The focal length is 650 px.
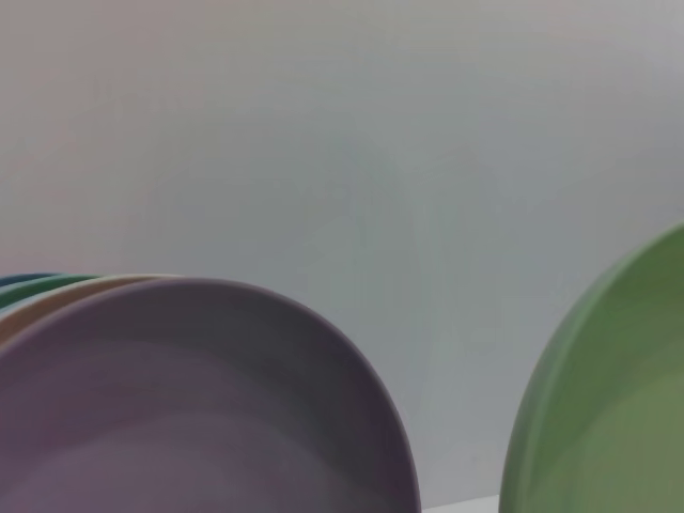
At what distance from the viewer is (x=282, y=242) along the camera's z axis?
47.7 cm

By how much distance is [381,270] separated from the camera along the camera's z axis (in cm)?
50.3

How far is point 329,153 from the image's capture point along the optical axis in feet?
1.59

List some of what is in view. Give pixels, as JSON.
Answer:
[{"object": "lilac plate", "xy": [192, 405]}]

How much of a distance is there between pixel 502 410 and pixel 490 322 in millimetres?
78

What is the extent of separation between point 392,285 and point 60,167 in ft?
0.82

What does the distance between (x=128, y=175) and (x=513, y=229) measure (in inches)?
11.89

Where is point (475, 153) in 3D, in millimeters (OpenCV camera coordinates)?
(112, -85, 521)

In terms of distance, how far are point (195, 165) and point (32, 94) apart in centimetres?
10.8

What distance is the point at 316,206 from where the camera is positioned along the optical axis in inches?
19.07

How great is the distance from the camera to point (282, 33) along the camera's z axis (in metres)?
0.47

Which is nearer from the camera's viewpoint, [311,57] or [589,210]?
[311,57]

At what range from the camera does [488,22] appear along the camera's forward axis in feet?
1.71

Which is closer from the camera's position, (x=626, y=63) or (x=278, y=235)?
(x=278, y=235)

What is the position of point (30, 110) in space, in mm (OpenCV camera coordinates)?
(-191, -94, 413)

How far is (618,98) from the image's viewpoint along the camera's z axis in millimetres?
557

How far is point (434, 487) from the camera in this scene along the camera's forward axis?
53.4 centimetres
